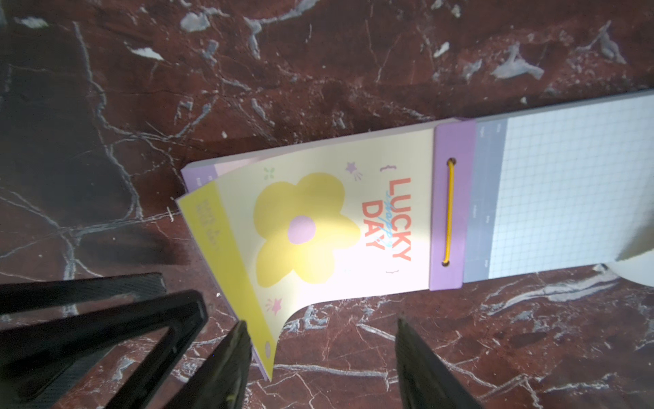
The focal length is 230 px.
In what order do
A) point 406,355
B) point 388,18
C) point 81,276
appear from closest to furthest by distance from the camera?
point 406,355, point 388,18, point 81,276

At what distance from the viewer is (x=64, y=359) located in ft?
0.217

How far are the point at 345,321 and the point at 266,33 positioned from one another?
17.5cm

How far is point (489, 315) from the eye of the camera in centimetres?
17.2

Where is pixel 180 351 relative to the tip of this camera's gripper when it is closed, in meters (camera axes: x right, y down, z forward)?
(-0.060, 0.008, 0.001)

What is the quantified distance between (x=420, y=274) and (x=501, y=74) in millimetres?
110

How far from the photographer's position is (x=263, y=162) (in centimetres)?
11.4

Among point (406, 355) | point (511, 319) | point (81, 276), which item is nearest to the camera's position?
point (406, 355)

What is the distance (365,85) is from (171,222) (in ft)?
0.444

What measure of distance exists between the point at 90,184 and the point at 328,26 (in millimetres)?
154

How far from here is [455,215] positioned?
0.126 m

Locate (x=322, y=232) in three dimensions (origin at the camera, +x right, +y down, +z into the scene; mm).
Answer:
(0, 16, 127)

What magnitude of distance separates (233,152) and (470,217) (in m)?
0.137

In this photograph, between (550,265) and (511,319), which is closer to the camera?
(550,265)

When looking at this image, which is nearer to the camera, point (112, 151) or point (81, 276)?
point (112, 151)

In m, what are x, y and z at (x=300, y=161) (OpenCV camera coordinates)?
(-0.010, -0.018, 0.114)

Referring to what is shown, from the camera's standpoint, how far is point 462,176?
0.118 meters

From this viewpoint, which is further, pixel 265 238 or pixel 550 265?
pixel 550 265

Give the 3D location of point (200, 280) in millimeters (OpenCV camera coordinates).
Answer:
(-83, 51, 157)

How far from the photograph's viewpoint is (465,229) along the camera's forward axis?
0.130 m

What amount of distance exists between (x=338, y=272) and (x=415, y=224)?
5.2 cm

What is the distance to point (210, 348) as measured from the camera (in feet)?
0.585

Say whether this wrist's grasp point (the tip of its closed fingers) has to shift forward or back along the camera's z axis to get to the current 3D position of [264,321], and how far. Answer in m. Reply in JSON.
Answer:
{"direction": "forward", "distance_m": 0.029}

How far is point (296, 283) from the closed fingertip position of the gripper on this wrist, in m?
0.046

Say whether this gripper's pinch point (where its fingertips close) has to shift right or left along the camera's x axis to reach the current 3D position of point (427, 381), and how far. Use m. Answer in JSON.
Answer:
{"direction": "right", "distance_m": 0.031}

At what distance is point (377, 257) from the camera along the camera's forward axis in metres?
0.137

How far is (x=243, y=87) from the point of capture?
0.382ft
